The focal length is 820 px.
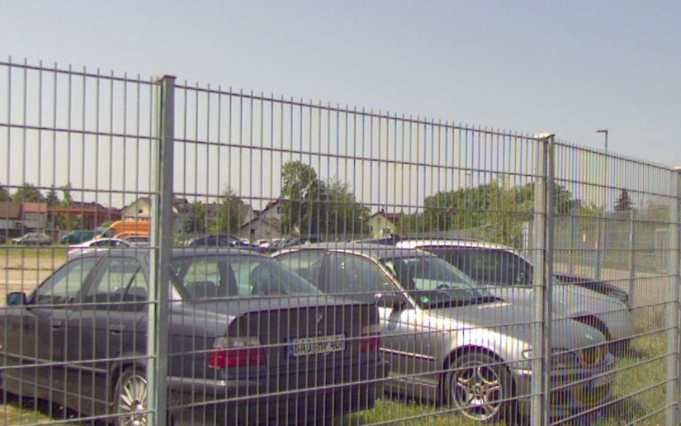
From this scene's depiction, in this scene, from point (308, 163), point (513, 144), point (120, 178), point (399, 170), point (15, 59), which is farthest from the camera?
point (513, 144)

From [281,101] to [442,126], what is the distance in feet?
3.51

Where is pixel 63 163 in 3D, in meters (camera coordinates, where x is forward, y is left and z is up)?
(2.87, 0.98, 0.17)

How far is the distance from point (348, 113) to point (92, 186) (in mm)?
1269

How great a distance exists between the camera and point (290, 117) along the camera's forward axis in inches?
134

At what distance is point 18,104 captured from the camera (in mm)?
2769

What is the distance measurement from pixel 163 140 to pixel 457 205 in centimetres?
168

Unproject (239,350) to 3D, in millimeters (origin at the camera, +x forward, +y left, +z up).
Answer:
(4952, 618, -807)

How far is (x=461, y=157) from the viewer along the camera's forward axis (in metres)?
4.22

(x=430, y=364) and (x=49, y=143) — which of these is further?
(x=430, y=364)

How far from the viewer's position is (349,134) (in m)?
3.79

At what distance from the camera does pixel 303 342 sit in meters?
5.22

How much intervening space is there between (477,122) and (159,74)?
1765 mm

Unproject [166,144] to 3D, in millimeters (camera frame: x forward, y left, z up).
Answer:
(3096, 662, 246)

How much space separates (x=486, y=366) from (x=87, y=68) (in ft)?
15.5

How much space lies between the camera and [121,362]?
5.48 m

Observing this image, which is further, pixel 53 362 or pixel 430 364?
pixel 430 364

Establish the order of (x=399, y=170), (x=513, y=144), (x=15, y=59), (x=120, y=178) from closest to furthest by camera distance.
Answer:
(x=15, y=59)
(x=120, y=178)
(x=399, y=170)
(x=513, y=144)

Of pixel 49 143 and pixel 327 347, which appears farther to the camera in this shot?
pixel 327 347

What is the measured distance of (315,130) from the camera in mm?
3811

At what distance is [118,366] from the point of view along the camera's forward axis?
18.4 feet

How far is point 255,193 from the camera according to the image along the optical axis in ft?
11.0

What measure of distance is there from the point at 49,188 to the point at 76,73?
16.6 inches
